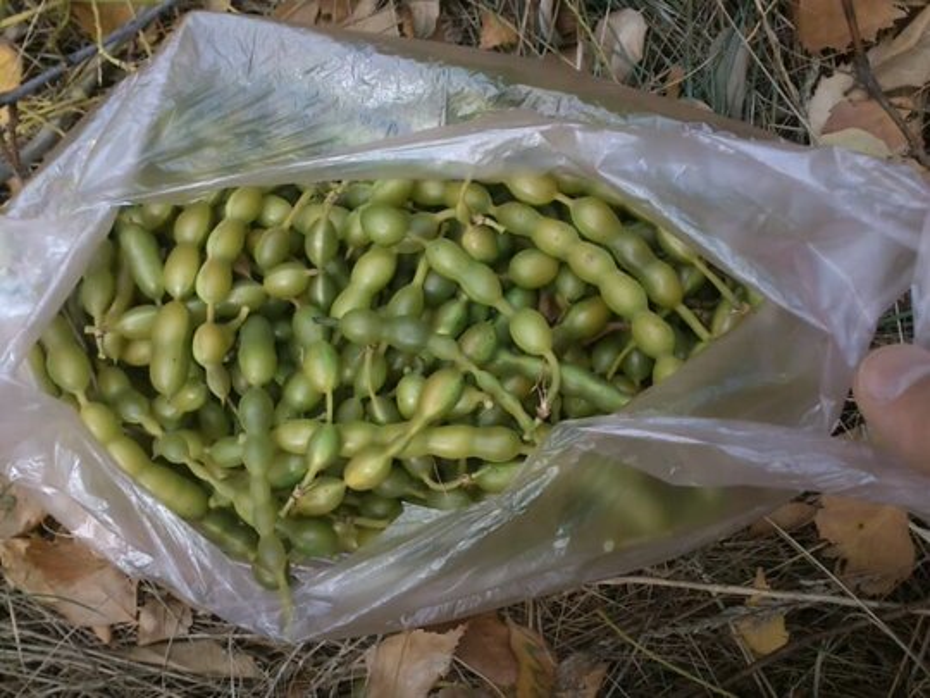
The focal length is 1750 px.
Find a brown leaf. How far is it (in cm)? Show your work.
Pixel: (197, 659)
Edges: (126, 650), (257, 666)
Span in the image = sqrt((257 - 126)^2 + (666 - 650)^2) = 132 px
Real span: about 3.4 cm
Depth = focal length * real span / span in the image = 1750 * 3.4 / 132 = 45.1 cm
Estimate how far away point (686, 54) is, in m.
0.470
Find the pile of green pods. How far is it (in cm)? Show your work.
Pixel: (367, 345)
Edges: (52, 392), (744, 288)
Span in the image = sqrt((744 - 52)^2 + (392 - 288)^2) = 700 px
Real span: about 16.2 cm
Depth = focal length * real span / span in the image = 1750 * 16.2 / 700 = 40.5 cm
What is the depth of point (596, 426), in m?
0.375
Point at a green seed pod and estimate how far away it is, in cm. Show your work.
Pixel: (171, 349)
Edges: (166, 395), (176, 300)
Span in the image = sqrt((176 - 166)^2 + (395 - 300)^2) = 96 px
Real span: about 2.2 cm
Depth = focal length * real span / span in the image = 1750 * 2.2 / 96 = 40.1 cm
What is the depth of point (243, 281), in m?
0.411
